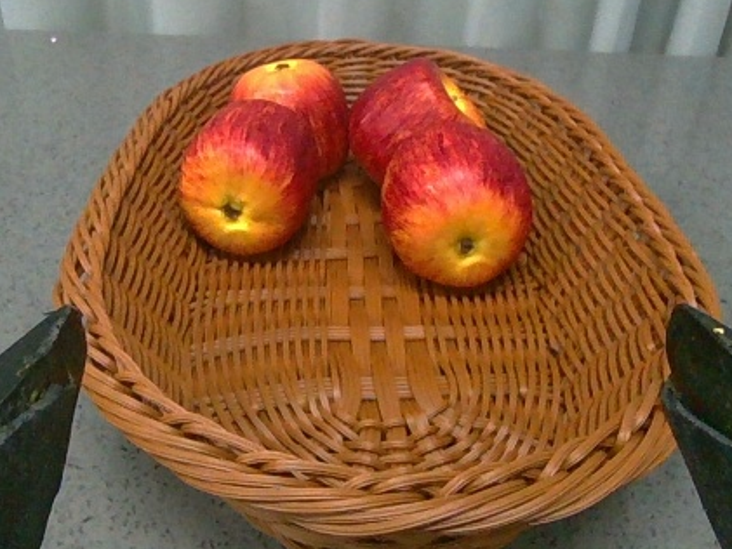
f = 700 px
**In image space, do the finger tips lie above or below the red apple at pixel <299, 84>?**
below

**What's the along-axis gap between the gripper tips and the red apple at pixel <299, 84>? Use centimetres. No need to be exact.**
26 cm

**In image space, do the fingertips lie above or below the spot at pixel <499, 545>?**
above

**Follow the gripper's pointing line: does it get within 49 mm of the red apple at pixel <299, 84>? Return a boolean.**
false

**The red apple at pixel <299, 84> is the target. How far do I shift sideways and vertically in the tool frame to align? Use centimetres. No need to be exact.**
left by 1 cm, down by 7 cm

